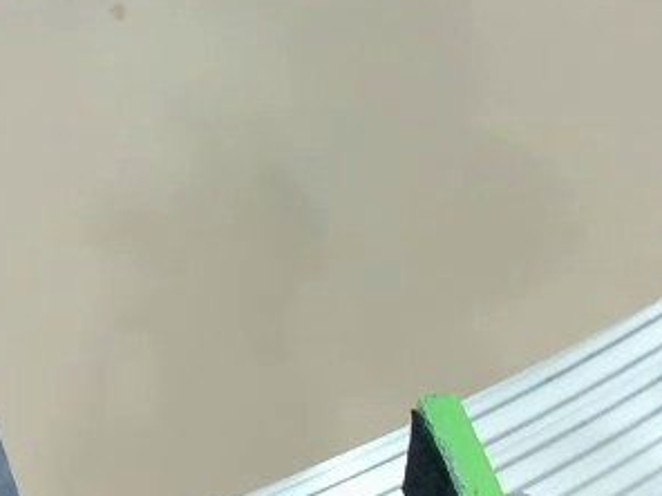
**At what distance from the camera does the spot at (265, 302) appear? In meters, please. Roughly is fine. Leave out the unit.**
0.73

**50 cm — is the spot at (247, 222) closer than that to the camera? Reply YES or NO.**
NO.

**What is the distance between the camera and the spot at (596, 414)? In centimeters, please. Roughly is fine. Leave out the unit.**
83

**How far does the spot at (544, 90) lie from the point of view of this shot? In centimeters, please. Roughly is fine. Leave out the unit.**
77

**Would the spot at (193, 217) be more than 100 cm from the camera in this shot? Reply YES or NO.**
NO.

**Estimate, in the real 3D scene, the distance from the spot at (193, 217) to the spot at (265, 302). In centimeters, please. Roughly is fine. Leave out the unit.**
11

